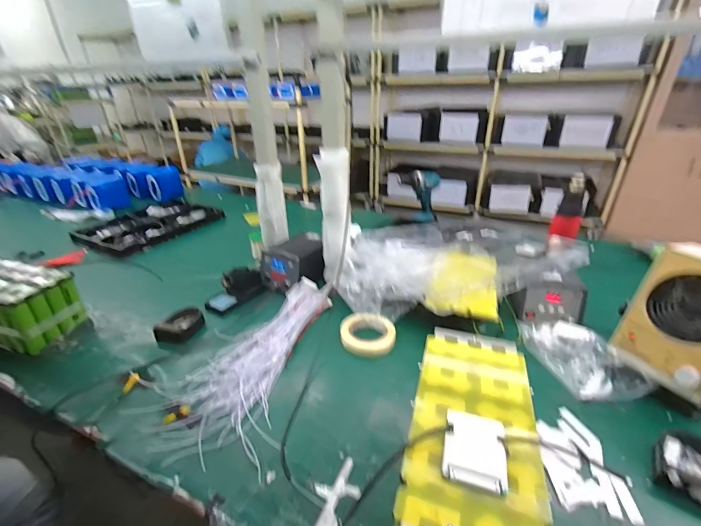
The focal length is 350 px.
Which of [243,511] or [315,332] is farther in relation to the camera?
[315,332]

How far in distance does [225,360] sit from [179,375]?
0.082 meters

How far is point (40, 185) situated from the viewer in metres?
1.553

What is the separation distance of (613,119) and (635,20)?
220.5 cm

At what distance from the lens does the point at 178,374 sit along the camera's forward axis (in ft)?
2.090

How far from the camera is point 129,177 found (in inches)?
64.41

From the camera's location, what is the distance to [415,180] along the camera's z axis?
1174 mm

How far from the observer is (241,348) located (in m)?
0.699

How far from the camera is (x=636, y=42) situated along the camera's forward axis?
6.800 feet

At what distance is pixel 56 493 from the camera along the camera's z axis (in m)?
0.673

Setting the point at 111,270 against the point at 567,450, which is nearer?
the point at 567,450

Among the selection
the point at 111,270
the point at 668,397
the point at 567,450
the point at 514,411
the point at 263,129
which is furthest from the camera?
the point at 111,270

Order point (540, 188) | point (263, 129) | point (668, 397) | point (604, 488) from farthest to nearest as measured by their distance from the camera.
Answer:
point (540, 188) > point (263, 129) > point (668, 397) > point (604, 488)

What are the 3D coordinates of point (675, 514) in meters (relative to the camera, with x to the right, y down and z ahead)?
(0.412, 0.319, 0.437)

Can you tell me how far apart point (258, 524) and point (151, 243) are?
1.100m

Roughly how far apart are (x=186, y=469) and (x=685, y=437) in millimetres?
732

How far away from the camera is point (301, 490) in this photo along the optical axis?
0.463 m

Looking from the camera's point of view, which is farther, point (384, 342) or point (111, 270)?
point (111, 270)

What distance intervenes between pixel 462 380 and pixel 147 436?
1.589 feet

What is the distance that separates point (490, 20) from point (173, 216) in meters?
1.286

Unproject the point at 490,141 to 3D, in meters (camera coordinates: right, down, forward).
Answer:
(1.036, -0.896, 2.617)

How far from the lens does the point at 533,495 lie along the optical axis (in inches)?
12.97

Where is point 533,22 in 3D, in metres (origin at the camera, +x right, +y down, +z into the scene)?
(0.281, -0.368, 0.549)
